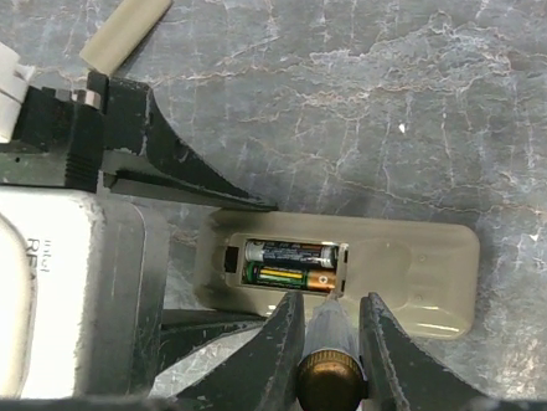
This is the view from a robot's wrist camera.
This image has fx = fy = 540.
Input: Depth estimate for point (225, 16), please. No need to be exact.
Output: The depth of point (225, 16) is 30 cm.
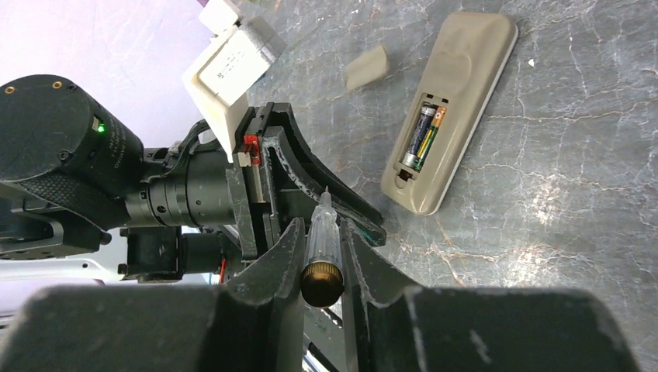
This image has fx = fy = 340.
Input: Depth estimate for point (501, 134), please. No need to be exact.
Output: The depth of point (501, 134) is 20 cm.
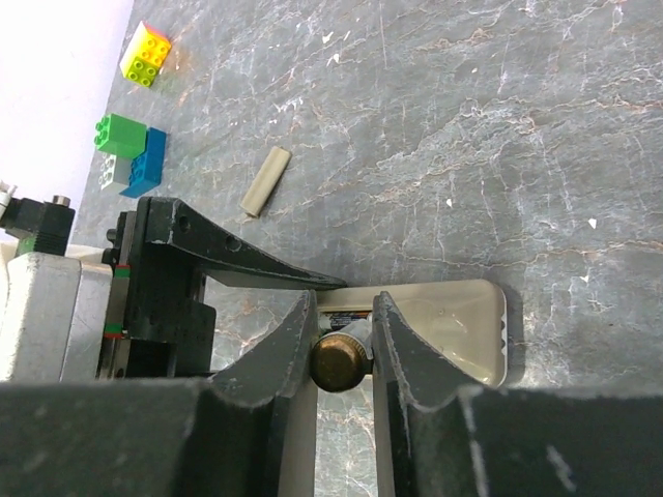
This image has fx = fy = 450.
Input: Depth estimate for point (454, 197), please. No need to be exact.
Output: The depth of point (454, 197) is 24 cm.
